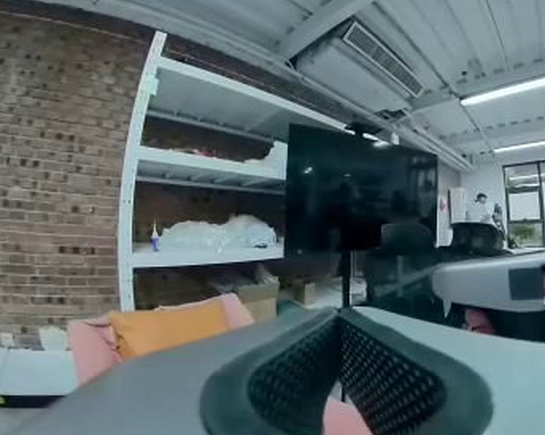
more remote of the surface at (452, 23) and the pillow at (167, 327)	the surface at (452, 23)
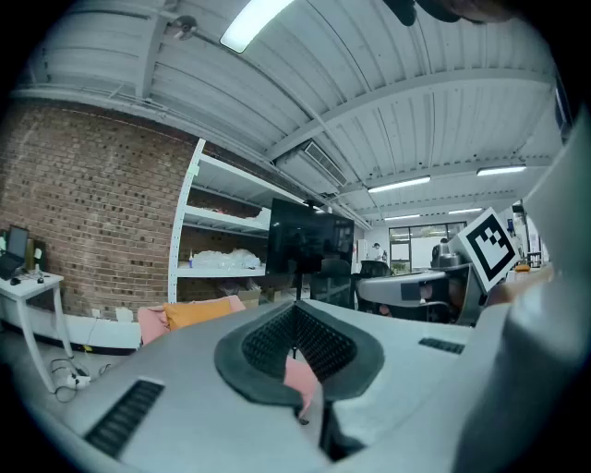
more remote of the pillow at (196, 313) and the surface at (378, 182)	the surface at (378, 182)
